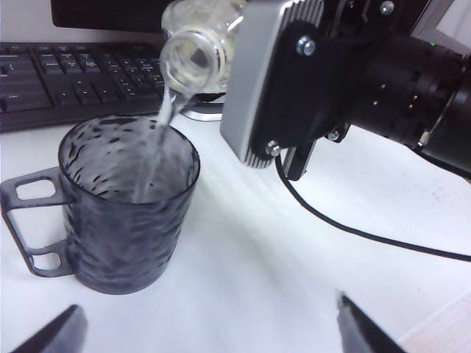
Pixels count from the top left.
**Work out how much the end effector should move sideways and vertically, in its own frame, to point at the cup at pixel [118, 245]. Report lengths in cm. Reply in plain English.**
In the gripper's frame, pointing the fingers straight at the cup at pixel [118, 245] calls for a shift of 5.5 centimeters left and 3.6 centimeters down.

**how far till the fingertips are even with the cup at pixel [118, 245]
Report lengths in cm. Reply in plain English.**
Measured along the approach axis, the fingertips are short of the cup by 7.0 centimeters.

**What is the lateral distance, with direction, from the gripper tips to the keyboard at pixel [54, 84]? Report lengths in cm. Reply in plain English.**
The off-center distance of the keyboard from the gripper centerline is 17.4 centimeters left.

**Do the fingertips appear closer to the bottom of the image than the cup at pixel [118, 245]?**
Yes.

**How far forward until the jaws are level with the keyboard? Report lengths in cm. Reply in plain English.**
Along the gripper's pointing direction, the keyboard lies ahead of the fingertips by 26.2 centimeters.

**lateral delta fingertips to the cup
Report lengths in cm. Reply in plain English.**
Centering the tool tip on the cup calls for a sideways translation of 5.5 centimeters left.

